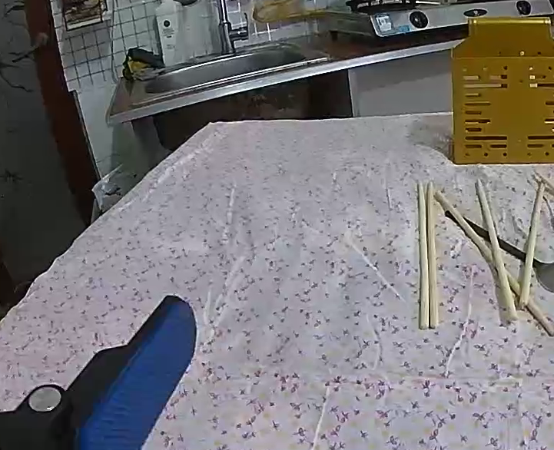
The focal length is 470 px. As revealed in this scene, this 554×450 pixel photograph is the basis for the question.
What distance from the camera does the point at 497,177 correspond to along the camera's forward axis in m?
0.474

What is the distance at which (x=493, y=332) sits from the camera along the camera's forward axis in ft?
0.981

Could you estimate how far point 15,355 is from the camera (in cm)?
35.8

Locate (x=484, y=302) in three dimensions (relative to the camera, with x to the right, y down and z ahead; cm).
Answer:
(15.0, 6.1, 32.6)

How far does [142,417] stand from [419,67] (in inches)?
52.46

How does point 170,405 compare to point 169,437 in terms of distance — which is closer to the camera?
point 169,437

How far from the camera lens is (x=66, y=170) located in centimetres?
163.9

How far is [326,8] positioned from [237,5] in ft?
1.119

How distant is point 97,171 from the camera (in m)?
1.666

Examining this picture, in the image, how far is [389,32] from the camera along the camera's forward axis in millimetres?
1190

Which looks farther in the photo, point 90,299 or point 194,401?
point 90,299

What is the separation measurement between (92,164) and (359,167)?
1348mm

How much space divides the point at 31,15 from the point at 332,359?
1.585 meters

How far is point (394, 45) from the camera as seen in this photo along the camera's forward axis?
46.20 inches

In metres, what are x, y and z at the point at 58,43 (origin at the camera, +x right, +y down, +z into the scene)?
(-0.784, -0.580, 1.434)

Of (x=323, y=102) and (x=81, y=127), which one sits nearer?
(x=323, y=102)

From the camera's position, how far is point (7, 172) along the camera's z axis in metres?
1.635

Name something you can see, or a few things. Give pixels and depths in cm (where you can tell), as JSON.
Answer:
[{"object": "yellow slotted utensil holder", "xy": [516, 96], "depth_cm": 46.7}, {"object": "sink", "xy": [233, 63]}, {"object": "floral cloth", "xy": [311, 447], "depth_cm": 25.6}]
